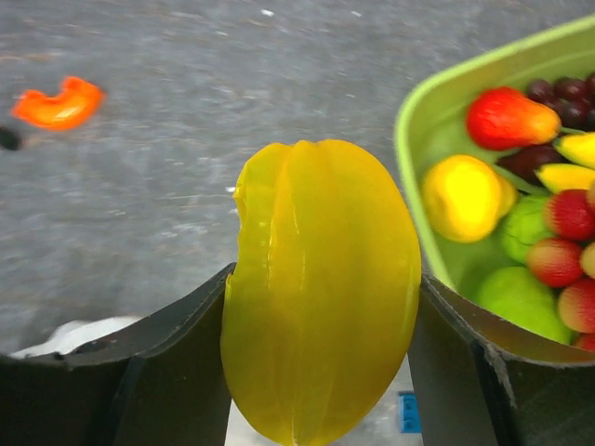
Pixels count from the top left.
Operator: For point 566,305 and point 206,73, which is farther from the camera?
Robot: Point 206,73.
Operator: Order point 387,424 and point 152,333 by distance to the camera: which is closest?
Robot: Point 152,333 is in front.
Operator: What's the range from the camera to point 286,190 (cm)?
Robot: Roughly 11.5 cm from the viewpoint.
Operator: Give me the range from the camera to point 497,68. (Unit: cm)
Robot: Estimated at 33.3 cm.
Operator: I want to know how far point 92,229 is from the camera. (Unit: cm)
Robot: The camera is 42.2 cm from point 92,229.
